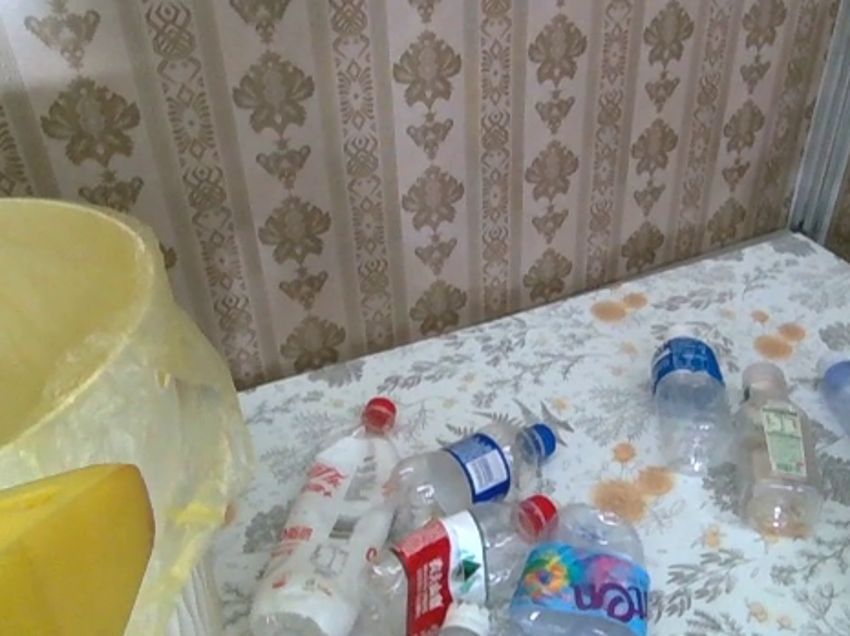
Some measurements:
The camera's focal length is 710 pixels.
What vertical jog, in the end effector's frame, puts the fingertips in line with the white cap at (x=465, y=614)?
35.9 cm down
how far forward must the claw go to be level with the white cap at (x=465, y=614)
24.0 cm
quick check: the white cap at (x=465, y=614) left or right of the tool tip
left
